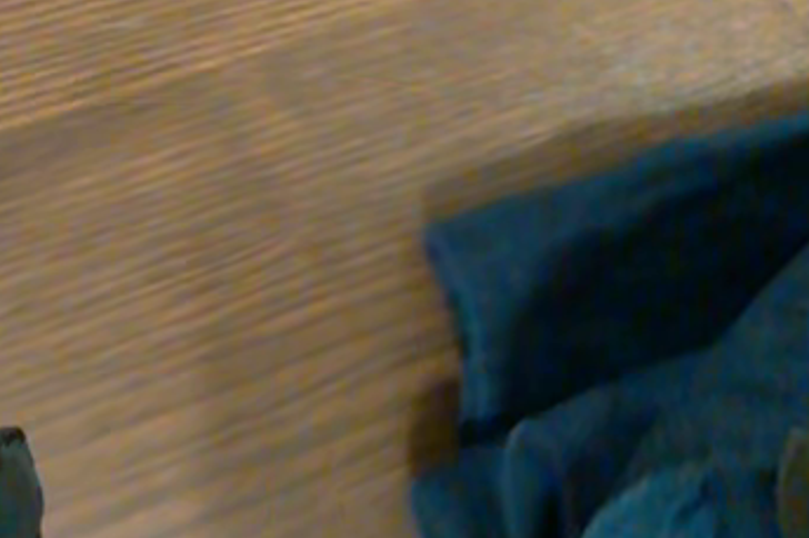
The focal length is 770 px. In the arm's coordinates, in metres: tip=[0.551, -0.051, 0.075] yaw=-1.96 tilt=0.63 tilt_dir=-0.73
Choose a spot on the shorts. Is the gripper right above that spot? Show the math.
Shorts: pixel (789, 360)
Going straight down, the gripper lands at: (322, 388)
Gap right in the picture ≈ 0.085 m
Gap up in the picture ≈ 0.009 m
Picture right, in the arm's axes = (cos(yaw), sin(yaw)) = (cos(-1.96), sin(-1.96)) = (-0.379, -0.925)
Picture up, in the arm's axes = (-sin(yaw), cos(yaw)) = (0.925, -0.379)
Move = gap right * picture right + gap up * picture up = 0.085 * (-0.379, -0.925) + 0.009 * (0.925, -0.379) = (-0.024, -0.082) m
Target = tip + move = (0.551, -0.051) + (-0.024, -0.082) = (0.527, -0.133) m
Distance to move = sqrt((-0.024)^2 + (-0.082)^2) = 0.085 m
Lined up (within 0.02 m)? 0.085 >= 0.02, so no
